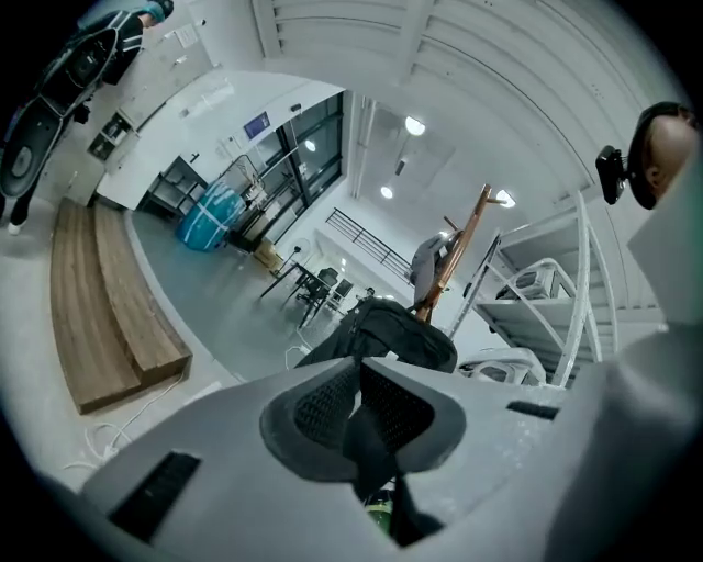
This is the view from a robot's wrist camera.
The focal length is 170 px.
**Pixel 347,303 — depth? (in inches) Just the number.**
197.5

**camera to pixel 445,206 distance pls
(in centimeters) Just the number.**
485.6

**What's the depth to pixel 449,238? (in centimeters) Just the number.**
48.4

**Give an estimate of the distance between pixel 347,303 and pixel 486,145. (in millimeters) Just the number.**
5556

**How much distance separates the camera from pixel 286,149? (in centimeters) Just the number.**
302.1

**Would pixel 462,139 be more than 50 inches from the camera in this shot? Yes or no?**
yes

